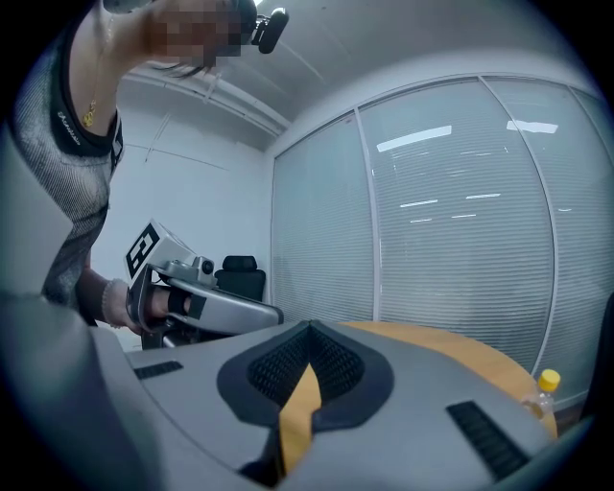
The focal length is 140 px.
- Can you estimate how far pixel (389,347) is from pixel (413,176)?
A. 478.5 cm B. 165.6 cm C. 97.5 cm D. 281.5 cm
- C
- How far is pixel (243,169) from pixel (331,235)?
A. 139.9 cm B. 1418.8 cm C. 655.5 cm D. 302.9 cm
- A
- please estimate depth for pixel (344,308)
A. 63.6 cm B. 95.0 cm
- B
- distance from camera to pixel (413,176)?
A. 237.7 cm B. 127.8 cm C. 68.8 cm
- C
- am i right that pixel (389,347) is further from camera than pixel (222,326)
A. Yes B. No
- B
